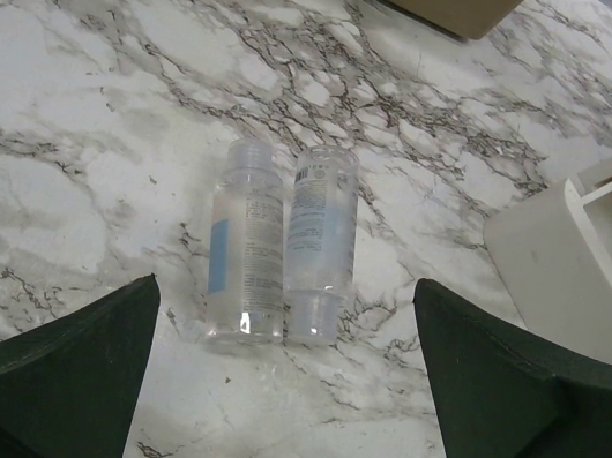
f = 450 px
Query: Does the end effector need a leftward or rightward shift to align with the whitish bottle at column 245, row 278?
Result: Left, no doubt.
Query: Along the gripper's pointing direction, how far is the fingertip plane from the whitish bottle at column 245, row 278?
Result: Roughly 49 mm ahead of the tips.
